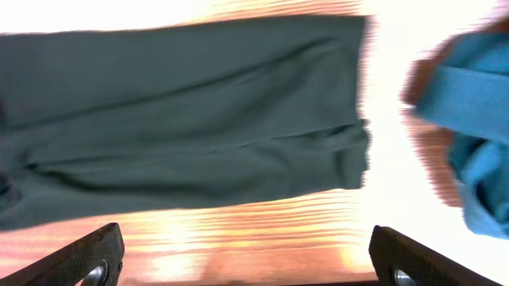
Homework: in the wrist camera image, how far above or below the gripper axis is the blue garment located at <464, 104> in cm? Count up as positive.
Answer: 1.2
I need to line up with the blue garment located at <464, 104>. How far sideways in cm? Count right as positive.
Answer: 17.4
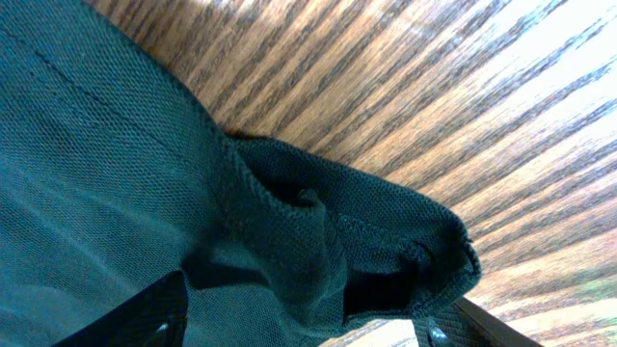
Homework: in the wrist camera image, how far above or below the gripper axis is the dark cloth located at <315, 250> in cm? Count up as positive.
Answer: 2.6
I need to line up with the dark cloth located at <315, 250>. How far sideways in cm? Count right as positive.
Answer: 0.3
